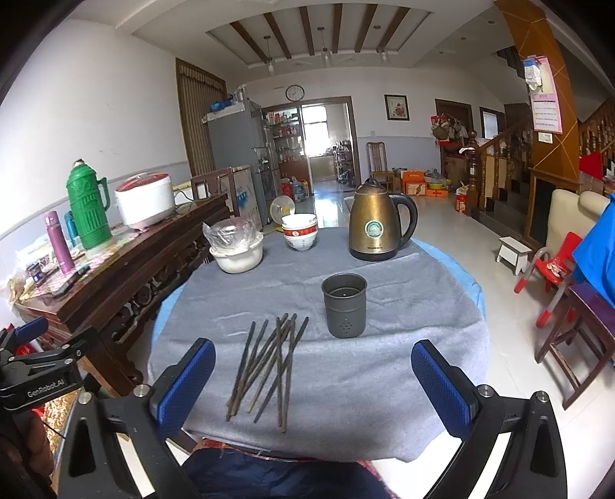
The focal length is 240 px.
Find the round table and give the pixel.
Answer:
[403,326]

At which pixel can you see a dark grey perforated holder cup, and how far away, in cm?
[345, 305], 39.1 cm

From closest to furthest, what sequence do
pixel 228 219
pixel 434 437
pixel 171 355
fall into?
1. pixel 434 437
2. pixel 171 355
3. pixel 228 219

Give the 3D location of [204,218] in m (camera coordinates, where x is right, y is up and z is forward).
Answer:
(-0.455, 0.222, 0.916)

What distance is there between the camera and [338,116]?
4.04 meters

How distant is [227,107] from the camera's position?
2.41 m

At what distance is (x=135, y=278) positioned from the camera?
1.717 ft

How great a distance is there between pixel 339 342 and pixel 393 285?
229 mm

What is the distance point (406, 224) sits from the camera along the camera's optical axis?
2697mm

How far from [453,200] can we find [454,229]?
1.55m

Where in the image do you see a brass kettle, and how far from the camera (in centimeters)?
(378, 227), 63.4 centimeters

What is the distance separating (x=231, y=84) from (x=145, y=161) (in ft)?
9.57

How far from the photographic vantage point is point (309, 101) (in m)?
3.76

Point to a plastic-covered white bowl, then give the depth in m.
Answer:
(237,251), 0.675 m

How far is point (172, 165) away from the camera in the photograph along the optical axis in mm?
1958

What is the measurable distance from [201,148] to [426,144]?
417.9 cm

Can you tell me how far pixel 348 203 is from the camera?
3852 mm

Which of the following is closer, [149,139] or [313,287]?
[313,287]

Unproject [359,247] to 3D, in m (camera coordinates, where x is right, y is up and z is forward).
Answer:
(0.141, 0.069, 0.685)

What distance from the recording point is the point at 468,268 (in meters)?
1.62

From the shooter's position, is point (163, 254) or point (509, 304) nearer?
point (163, 254)
